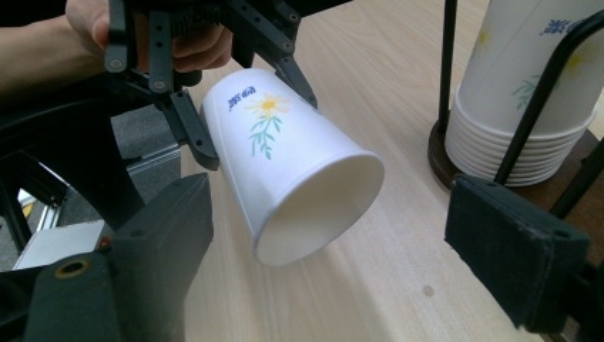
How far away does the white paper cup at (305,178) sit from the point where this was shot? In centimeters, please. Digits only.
10
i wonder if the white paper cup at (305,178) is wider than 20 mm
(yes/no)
Yes.
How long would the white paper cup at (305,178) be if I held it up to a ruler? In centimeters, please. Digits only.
9
